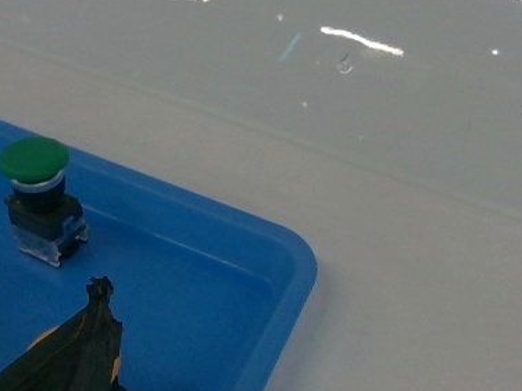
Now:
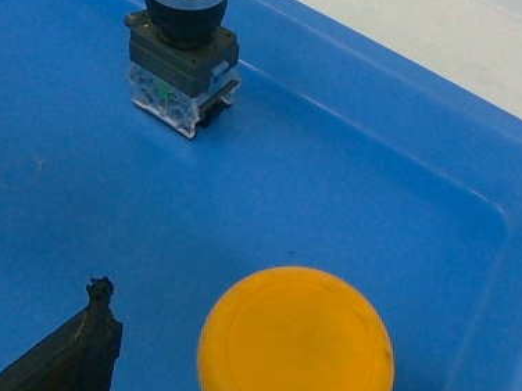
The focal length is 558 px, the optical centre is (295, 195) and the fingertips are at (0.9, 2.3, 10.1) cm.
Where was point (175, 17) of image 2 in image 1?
[31, 197]
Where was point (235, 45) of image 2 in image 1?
[77, 204]
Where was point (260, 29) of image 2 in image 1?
[104, 189]
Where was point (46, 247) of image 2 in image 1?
out of view
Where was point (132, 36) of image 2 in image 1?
[9, 210]
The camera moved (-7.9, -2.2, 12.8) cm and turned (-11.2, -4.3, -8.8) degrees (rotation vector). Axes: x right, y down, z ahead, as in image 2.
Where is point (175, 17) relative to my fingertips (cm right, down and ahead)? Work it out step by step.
In image 1: (31, 197)
Lens distortion: small
Without the rotation = (31, 197) rotated by (11.2, 4.3, 8.8) degrees = (86, 51)
Parallax in x = 86 - 175 = -89 px
Pixels from centre = 86 - 295 = -209 px
Depth = (focal length × move right - pixels from centre × move ahead) / parallax = (558 × (-7.9) - (-209) × 12.8) / (-89) = (-4408.2 - (-2675.2)) / (-89) = -1733 / (-89) = 19.5 cm
Right of the camera = (x - centre x) × depth / focal length = (175 - 295) × 19.5 / 558 = -4.2 cm
Down from the camera = (y - centre y) × depth / focal length = (17 - 195) × 19.5 / 558 = -6.2 cm
From the fingertips = (right, down, depth) - fingertips = (-4.2, -6.2, 19.5) - (0.9, 2.3, 10.1) = (-5.1, -8.5, 9.4) cm
Between the fingers? no
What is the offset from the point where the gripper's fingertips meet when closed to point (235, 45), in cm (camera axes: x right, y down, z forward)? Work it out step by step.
In image 1: (77, 204)
Lens distortion: small
Without the rotation = (77, 204) rotated by (11.2, 4.3, 8.8) degrees = (129, 65)
Parallax in x = 129 - 235 = -106 px
Pixels from centre = 129 - 295 = -166 px
Depth = (focal length × move right - pixels from centre × move ahead) / parallax = (558 × (-7.9) - (-166) × 12.8) / (-106) = (-4408.2 - (-2124.8)) / (-106) = -2283.4 / (-106) = 21.5 cm
Right of the camera = (x - centre x) × depth / focal length = (235 - 295) × 21.5 / 558 = -2.3 cm
Down from the camera = (y - centre y) × depth / focal length = (45 - 195) × 21.5 / 558 = -5.8 cm
From the fingertips = (right, down, depth) - fingertips = (-2.3, -5.8, 21.5) - (0.9, 2.3, 10.1) = (-3.2, -8.1, 11.4) cm
Between the fingers? no
